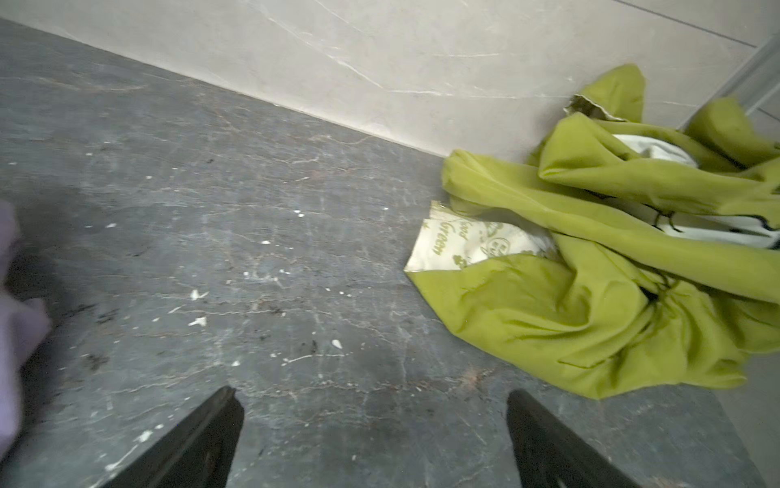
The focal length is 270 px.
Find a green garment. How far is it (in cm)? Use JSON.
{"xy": [540, 316], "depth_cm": 24.3}
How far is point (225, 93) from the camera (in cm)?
44.0
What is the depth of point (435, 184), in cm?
40.7
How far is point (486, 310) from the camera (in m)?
0.252
